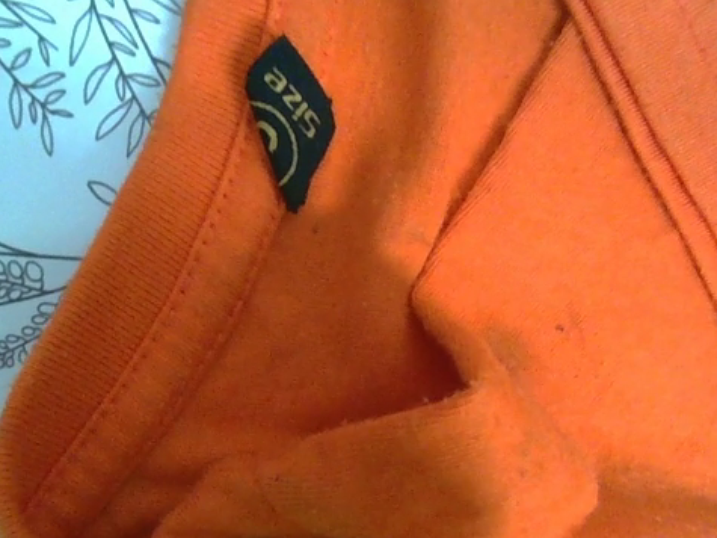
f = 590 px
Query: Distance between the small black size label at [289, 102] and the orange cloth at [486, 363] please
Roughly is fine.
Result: About 0.05 m
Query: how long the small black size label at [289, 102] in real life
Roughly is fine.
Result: About 0.02 m
